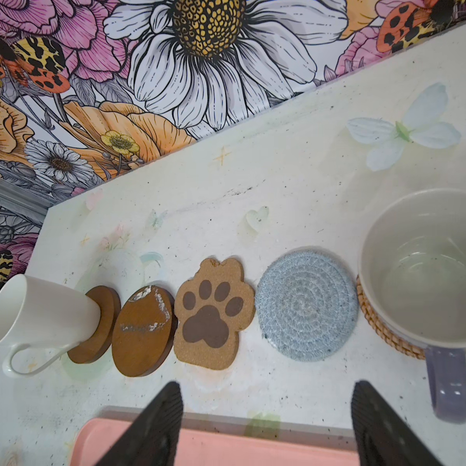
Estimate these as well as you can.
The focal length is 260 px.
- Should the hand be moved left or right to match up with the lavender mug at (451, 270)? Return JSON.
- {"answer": "right"}
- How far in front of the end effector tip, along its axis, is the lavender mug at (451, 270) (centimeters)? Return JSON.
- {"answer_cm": 11.8}
